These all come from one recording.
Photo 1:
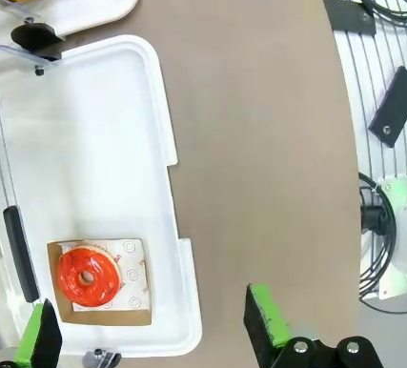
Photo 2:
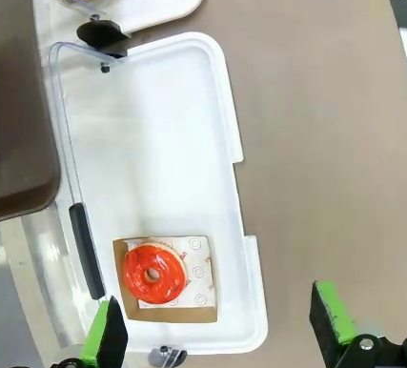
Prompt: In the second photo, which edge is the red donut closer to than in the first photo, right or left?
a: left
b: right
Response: b

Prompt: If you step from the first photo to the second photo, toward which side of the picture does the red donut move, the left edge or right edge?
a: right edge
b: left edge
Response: a

